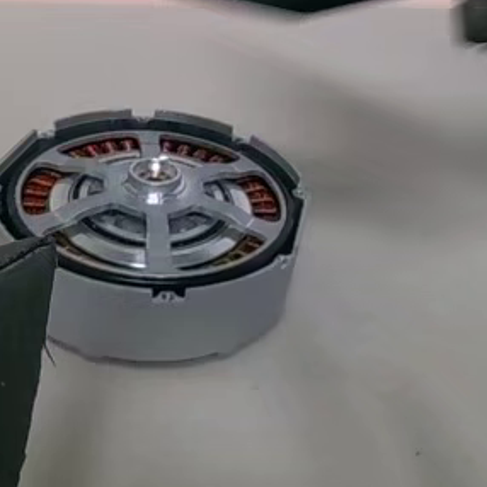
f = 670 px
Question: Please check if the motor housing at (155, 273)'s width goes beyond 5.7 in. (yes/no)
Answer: No

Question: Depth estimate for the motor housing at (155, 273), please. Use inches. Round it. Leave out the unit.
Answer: 6

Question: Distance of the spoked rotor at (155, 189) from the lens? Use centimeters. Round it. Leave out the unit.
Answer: 17

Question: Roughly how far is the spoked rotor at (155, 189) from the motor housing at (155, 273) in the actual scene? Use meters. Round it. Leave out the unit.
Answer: 0.03

